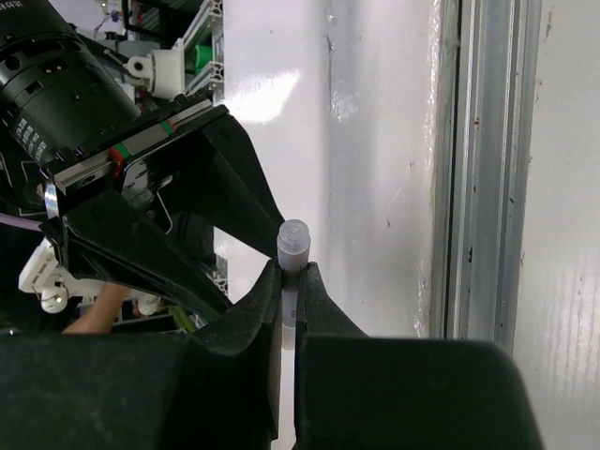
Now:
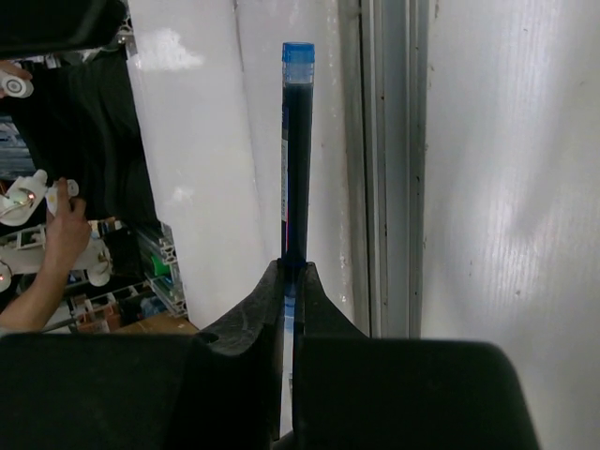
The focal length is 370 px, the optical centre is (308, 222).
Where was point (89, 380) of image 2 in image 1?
on the gripper
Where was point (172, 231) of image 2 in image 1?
[228, 264]
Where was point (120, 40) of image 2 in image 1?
[210, 87]
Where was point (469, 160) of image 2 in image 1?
[580, 170]
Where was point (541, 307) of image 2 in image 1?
out of view
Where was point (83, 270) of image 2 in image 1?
[134, 299]
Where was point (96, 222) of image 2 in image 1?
hidden
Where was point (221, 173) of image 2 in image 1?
[292, 203]
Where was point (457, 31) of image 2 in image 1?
[571, 46]
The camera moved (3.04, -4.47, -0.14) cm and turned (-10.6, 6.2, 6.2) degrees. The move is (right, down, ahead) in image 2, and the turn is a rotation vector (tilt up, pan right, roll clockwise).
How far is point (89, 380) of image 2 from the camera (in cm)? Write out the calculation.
Same point in image 1: it moves with the camera, so can't triangulate
Estimated depth ≈ 3.1 cm
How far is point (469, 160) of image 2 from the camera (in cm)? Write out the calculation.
Same point in image 1: (580, 170)
Lens distortion: small
Without the rotation = (580, 170) rotated by (10.6, -6.2, -6.2) degrees = (524, 77)
Shift in y = 77 - 160 = -83 px
Pixels from centre = 77 - 222 = -145 px
Depth = (focal length × move down - pixels from centre × move ahead) / shift = (370 × (-4.47) - (-145) × (-0.14)) / (-83) = (-1653.9 - 20.3) / (-83) = -1674.2 / (-83) = 20.2 cm
